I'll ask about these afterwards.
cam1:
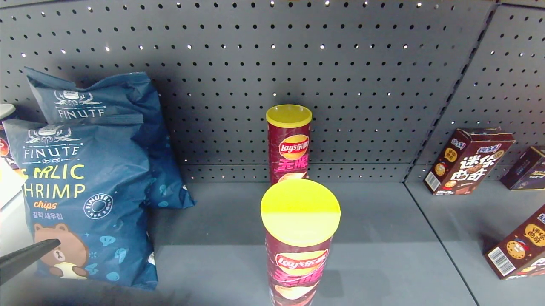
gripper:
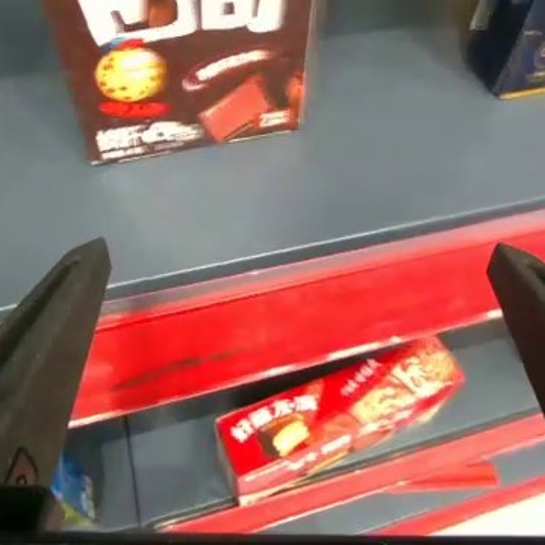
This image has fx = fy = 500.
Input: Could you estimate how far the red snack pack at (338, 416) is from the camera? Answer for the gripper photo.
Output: about 0.460 m
